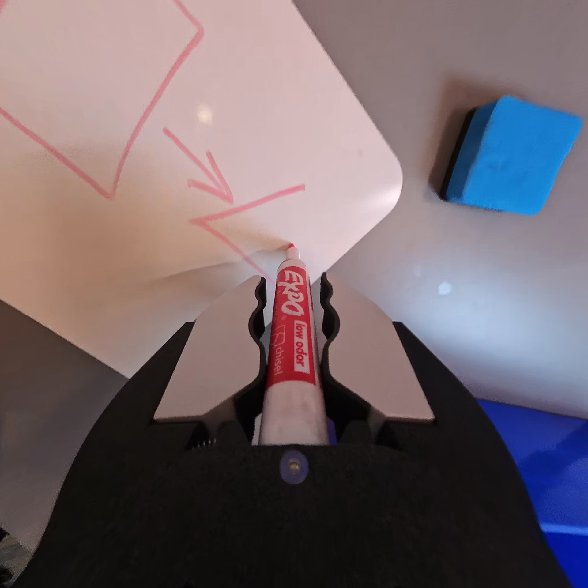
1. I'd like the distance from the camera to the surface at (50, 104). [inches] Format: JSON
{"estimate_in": 4.8}
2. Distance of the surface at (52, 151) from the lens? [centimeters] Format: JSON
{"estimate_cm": 12.9}
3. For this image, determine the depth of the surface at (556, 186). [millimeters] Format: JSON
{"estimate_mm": 157}
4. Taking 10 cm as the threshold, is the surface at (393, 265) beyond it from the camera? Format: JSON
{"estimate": true}
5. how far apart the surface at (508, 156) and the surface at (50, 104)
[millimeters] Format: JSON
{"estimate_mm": 235}
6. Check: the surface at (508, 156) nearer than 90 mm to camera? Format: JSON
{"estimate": false}
